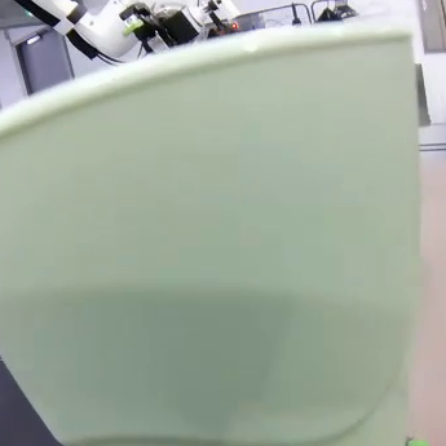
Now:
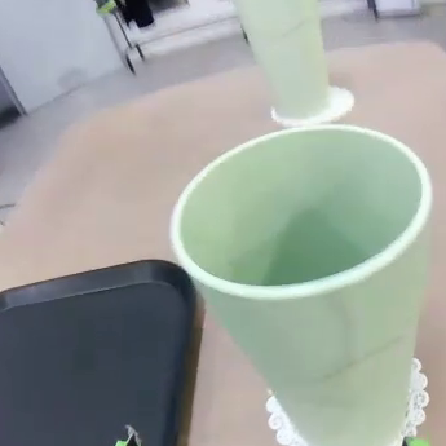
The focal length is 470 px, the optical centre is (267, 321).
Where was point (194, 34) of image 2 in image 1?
hidden
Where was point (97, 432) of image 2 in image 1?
out of view
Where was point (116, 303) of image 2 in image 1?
hidden
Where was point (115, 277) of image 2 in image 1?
hidden
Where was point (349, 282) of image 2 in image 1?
moved
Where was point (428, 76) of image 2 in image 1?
out of view
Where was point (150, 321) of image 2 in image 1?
hidden
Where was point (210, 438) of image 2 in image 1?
out of view
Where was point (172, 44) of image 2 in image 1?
hidden
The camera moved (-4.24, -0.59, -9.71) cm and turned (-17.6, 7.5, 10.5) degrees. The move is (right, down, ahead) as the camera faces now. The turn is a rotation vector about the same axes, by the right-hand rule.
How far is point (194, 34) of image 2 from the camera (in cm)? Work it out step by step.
Match in image 1: hidden, so can't triangulate
Depth ~ 328.3 cm
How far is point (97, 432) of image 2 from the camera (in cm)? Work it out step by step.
Match in image 1: out of view, so can't triangulate
Depth ~ 29.4 cm
